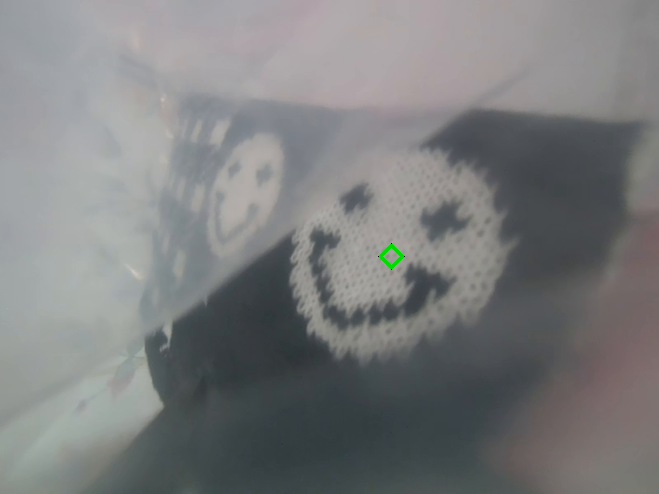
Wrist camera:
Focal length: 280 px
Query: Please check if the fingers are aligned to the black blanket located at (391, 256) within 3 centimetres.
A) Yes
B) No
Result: B
